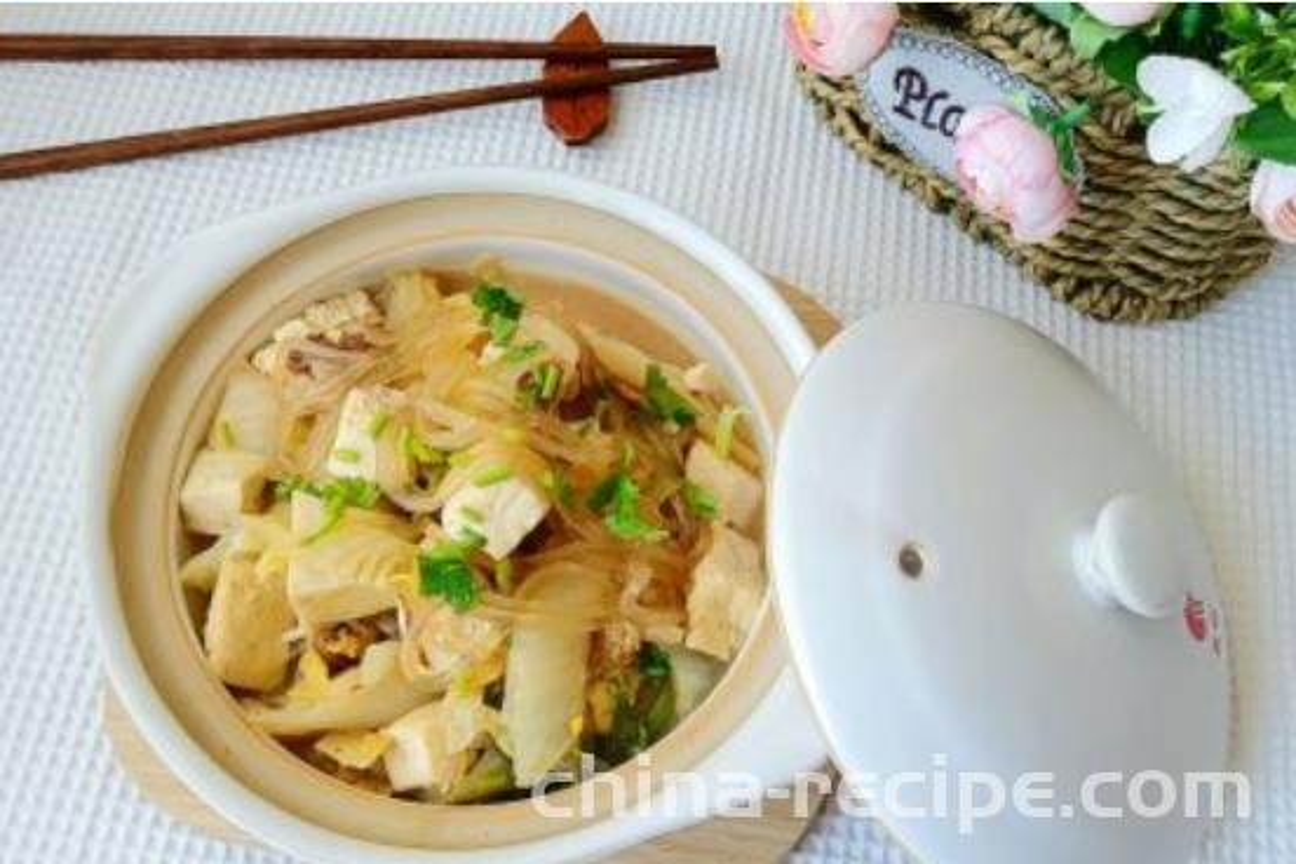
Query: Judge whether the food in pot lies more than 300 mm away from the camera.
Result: Yes.
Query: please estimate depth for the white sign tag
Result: 794 mm.
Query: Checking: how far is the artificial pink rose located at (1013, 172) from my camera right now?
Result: 714 mm.
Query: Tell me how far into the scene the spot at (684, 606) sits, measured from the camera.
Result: 717 mm.
